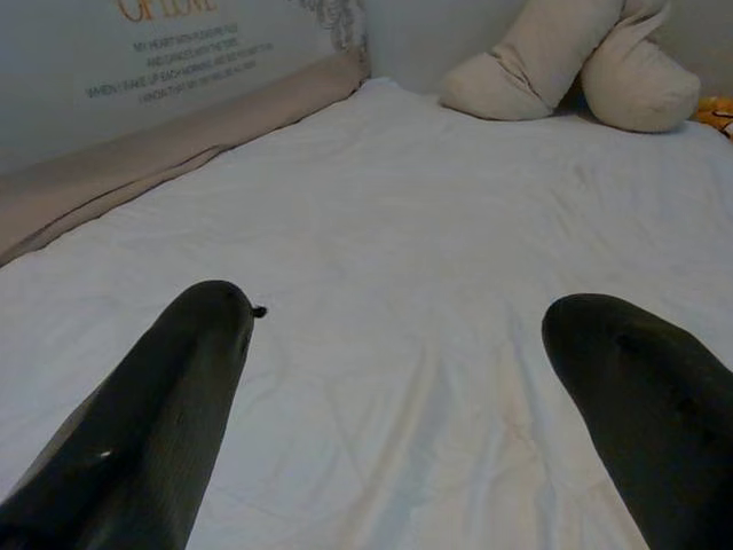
Q1. What depth would a depth sensor at the camera report for the point at (530, 232), in centimetres?
A1. about 57.0 cm

Q2. Compare the depth of the point at (305, 108) and the point at (182, 164); which is closer to the camera?
A2. the point at (182, 164)

Q3. quick check: the point at (152, 60) or the point at (426, 321) closer to cam?
A3. the point at (426, 321)

Q4. What distance separates the point at (534, 40) from the camera, in centimetres?
A4. about 92.0 cm

Q5. What distance is the point at (542, 394) from the camera at, in centimetres?
A5. about 34.9 cm

